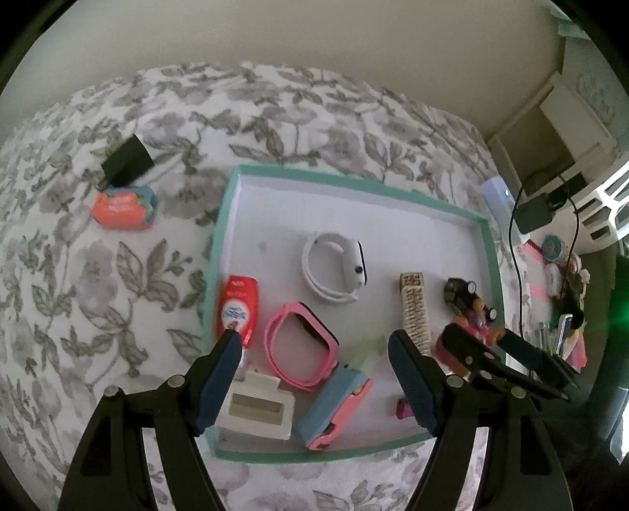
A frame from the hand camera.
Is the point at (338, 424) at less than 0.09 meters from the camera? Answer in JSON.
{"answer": false}
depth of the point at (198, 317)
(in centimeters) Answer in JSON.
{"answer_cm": 17.7}
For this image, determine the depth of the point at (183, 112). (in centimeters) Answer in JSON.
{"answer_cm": 22.9}
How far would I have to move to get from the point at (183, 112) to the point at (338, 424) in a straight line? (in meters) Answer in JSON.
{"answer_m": 0.375}
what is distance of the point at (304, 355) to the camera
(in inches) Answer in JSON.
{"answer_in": 7.3}
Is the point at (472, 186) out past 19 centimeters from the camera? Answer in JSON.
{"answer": true}
